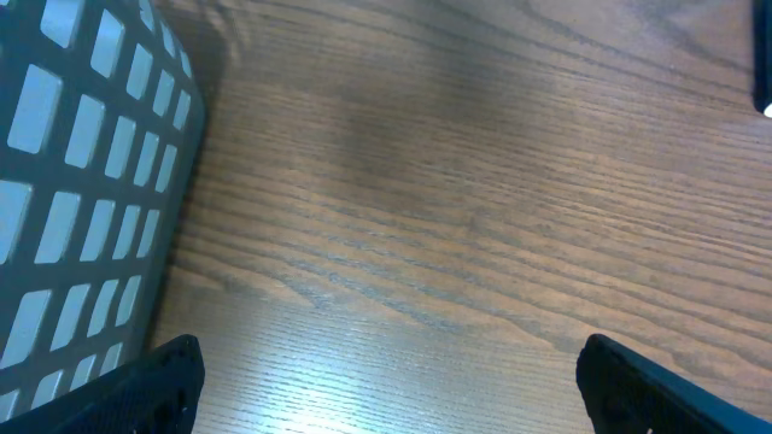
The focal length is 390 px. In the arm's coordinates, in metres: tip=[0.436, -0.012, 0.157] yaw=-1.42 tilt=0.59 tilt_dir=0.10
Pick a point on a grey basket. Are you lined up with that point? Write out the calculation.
Grey basket: pixel (103, 104)
Where the gripper would land: (378, 302)
Gap right in the image ≈ -0.108 m
Gap up in the image ≈ 0.083 m
Image right, in the arm's axes = (cos(yaw), sin(yaw)) = (cos(-1.42), sin(-1.42)) = (0.150, -0.989)
Image up, in the arm's axes = (-sin(yaw), cos(yaw)) = (0.989, 0.150)
Move = gap right × image right + gap up × image up = -0.108 × (0.150, -0.989) + 0.083 × (0.989, 0.150) = (0.066, 0.119) m
New position = tip + move = (0.436, -0.012) + (0.066, 0.119) = (0.502, 0.107) m
Length of the move = √(0.066² + 0.119²) = 0.136 m
Lined up (within 0.02 m)? 0.136 ≥ 0.02, so no
